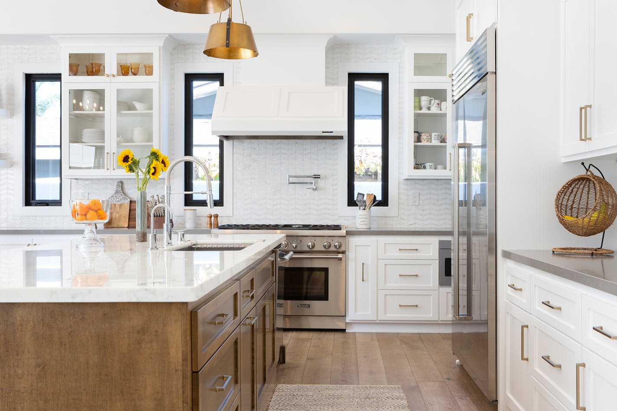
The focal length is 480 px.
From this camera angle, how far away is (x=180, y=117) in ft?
15.0

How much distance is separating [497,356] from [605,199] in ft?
3.13

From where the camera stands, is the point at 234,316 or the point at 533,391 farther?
the point at 533,391

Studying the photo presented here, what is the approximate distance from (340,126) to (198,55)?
1.62m

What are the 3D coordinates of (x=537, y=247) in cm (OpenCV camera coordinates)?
(117, 22, 246)

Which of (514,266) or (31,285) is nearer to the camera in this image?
(31,285)

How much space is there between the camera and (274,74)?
4.25 meters

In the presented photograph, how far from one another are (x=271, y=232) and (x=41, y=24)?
106 inches

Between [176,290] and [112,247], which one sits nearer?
[176,290]

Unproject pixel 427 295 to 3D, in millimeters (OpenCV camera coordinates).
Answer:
(981, 746, 3986)

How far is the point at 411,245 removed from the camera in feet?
13.0

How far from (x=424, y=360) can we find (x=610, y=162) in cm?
173

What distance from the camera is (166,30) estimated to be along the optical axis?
4160 mm

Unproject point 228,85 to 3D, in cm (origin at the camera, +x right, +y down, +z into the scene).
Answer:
(-75, -113, 452)

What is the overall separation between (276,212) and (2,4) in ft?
9.83

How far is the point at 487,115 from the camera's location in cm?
251

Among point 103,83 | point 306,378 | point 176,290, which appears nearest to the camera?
point 176,290

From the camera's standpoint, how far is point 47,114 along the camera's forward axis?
4629mm

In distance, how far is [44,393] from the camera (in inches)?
47.3

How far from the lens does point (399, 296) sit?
13.1ft

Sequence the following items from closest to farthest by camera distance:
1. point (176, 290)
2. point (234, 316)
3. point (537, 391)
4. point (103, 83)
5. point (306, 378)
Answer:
point (176, 290) → point (234, 316) → point (537, 391) → point (306, 378) → point (103, 83)

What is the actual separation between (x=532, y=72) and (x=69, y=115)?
12.1ft

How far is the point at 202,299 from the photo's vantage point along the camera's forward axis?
133 cm
